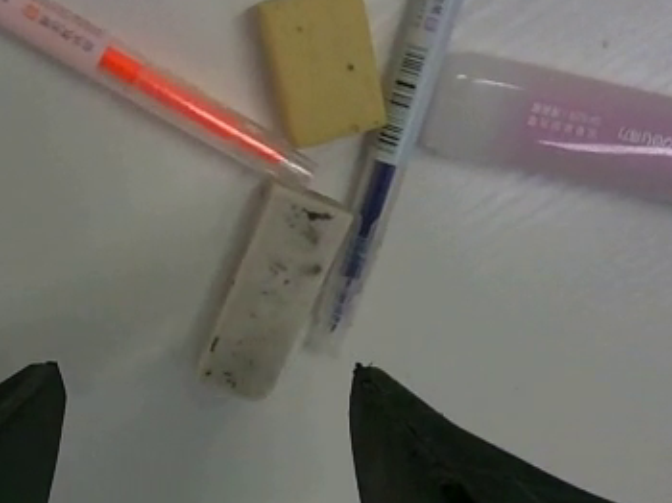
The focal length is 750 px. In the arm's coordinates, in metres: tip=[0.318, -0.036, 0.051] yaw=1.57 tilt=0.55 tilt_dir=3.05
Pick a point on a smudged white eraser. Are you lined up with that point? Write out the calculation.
Smudged white eraser: at (273, 290)
Spot straight below the gripper: (197, 307)
Gap right in the picture ≈ 0.019 m
Gap up in the picture ≈ 0.005 m
Picture right, in the arm's axes = (cos(yaw), sin(yaw)) = (cos(1.57), sin(1.57)) = (0.001, 1.000)
Picture up, in the arm's axes = (-sin(yaw), cos(yaw)) = (-1.000, 0.001)
Move = gap right × picture right + gap up × picture up = 0.019 × (0.001, 1.000) + 0.005 × (-1.000, 0.001) = (-0.005, 0.019) m
Goal = tip + move = (0.318, -0.036) + (-0.005, 0.019) = (0.313, -0.017) m
Length of the move = √((-0.005)² + 0.019²) = 0.01965 m
Lined up (within 0.02 m)? 0.01965 < 0.02, so yes
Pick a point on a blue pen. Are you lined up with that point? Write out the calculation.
Blue pen: at (421, 41)
Spot straight below the gripper: (197, 307)
Gap right in the picture ≈ 0.052 m
Gap up in the picture ≈ 0.064 m
Picture right, in the arm's axes = (cos(yaw), sin(yaw)) = (cos(1.57), sin(1.57)) = (0.001, 1.000)
Picture up, in the arm's axes = (-sin(yaw), cos(yaw)) = (-1.000, 0.001)
Move = gap right × picture right + gap up × picture up = 0.052 × (0.001, 1.000) + 0.064 × (-1.000, 0.001) = (-0.064, 0.052) m
Goal = tip + move = (0.318, -0.036) + (-0.064, 0.052) = (0.254, 0.016) m
Length of the move = √((-0.064)² + 0.052²) = 0.082 m
Lined up (within 0.02 m)? 0.082 ≥ 0.02, so no
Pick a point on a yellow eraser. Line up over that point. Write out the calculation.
Yellow eraser: at (315, 62)
Spot straight below the gripper: (197, 307)
Gap right in the picture ≈ 0.027 m
Gap up in the picture ≈ 0.060 m
Picture right, in the arm's axes = (cos(yaw), sin(yaw)) = (cos(1.57), sin(1.57)) = (0.001, 1.000)
Picture up, in the arm's axes = (-sin(yaw), cos(yaw)) = (-1.000, 0.001)
Move = gap right × picture right + gap up × picture up = 0.027 × (0.001, 1.000) + 0.060 × (-1.000, 0.001) = (-0.060, 0.027) m
Goal = tip + move = (0.318, -0.036) + (-0.060, 0.027) = (0.258, -0.009) m
Length of the move = √((-0.060)² + 0.027²) = 0.066 m
Lined up before the move (within 0.02 m)? 0.066 ≥ 0.02, so no
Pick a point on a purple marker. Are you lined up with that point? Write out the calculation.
Purple marker: at (649, 146)
Spot straight below the gripper: (197, 307)
Gap right in the picture ≈ 0.111 m
Gap up in the picture ≈ 0.039 m
Picture right, in the arm's axes = (cos(yaw), sin(yaw)) = (cos(1.57), sin(1.57)) = (0.001, 1.000)
Picture up, in the arm's axes = (-sin(yaw), cos(yaw)) = (-1.000, 0.001)
Move = gap right × picture right + gap up × picture up = 0.111 × (0.001, 1.000) + 0.039 × (-1.000, 0.001) = (-0.039, 0.111) m
Goal = tip + move = (0.318, -0.036) + (-0.039, 0.111) = (0.279, 0.075) m
Length of the move = √((-0.039)² + 0.111²) = 0.118 m
Lined up (within 0.02 m)? 0.118 ≥ 0.02, so no
